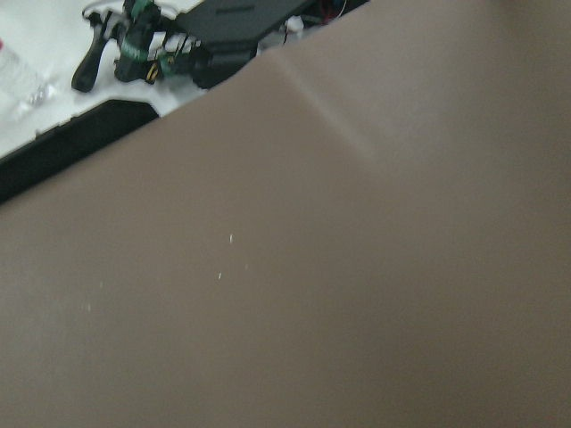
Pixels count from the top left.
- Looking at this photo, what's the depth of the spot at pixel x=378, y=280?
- 295 millimeters.
